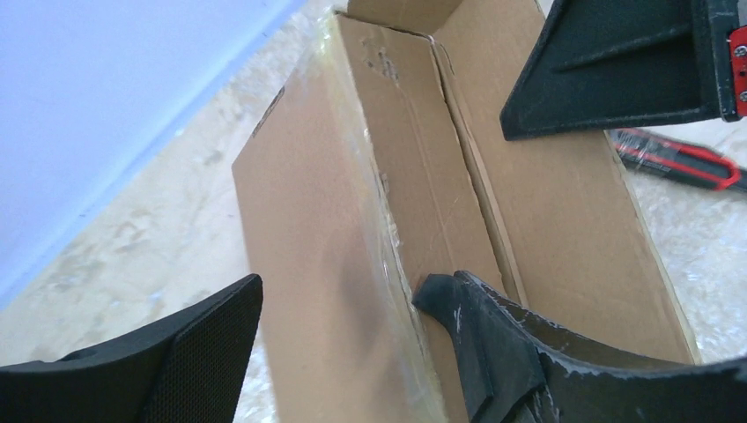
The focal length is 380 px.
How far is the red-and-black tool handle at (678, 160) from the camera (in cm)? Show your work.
True size ≈ 3.2 cm
Edges: (673, 179), (683, 143)
Size in the image = √((683 − 673)² + (179 − 143)²) = 37 px
Depth = focal length × true size ÷ size in the image = 380 × 3.2 ÷ 37 = 32.9 cm
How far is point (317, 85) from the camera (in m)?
0.177
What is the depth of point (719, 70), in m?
0.080
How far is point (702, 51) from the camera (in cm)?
8.2
